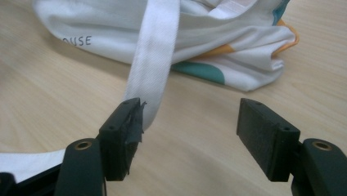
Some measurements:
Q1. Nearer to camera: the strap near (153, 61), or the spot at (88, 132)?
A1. strap near (153, 61)

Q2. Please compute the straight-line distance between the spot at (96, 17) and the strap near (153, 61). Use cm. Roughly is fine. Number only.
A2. 12

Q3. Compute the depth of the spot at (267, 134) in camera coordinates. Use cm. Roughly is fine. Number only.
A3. 7

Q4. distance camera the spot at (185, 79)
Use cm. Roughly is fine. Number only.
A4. 19

